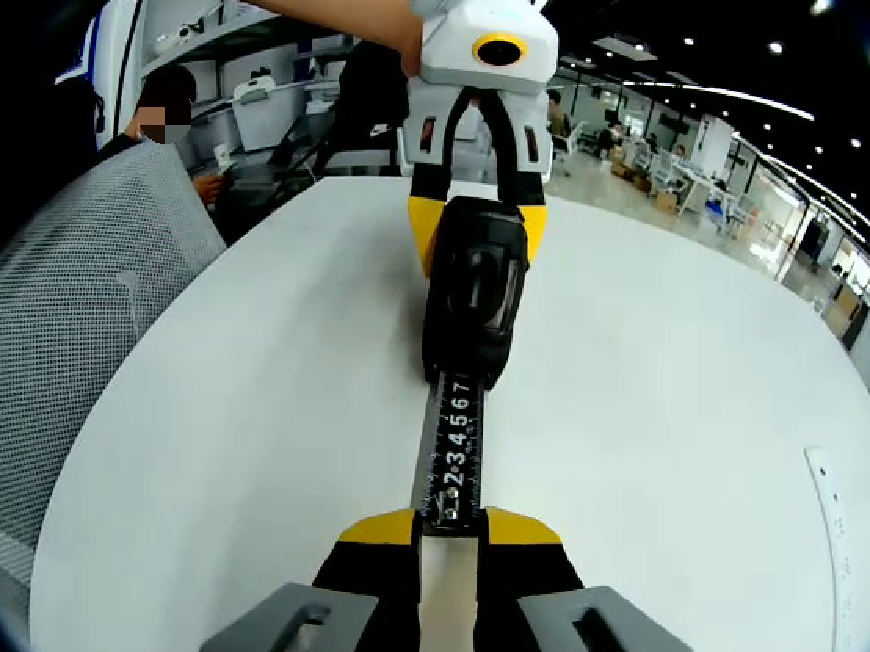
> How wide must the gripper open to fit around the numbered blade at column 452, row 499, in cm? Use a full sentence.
The numbered blade at column 452, row 499 is roughly 2.0cm across.
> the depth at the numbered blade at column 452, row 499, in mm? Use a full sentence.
Looking through the camera, the numbered blade at column 452, row 499 is about 121mm away.
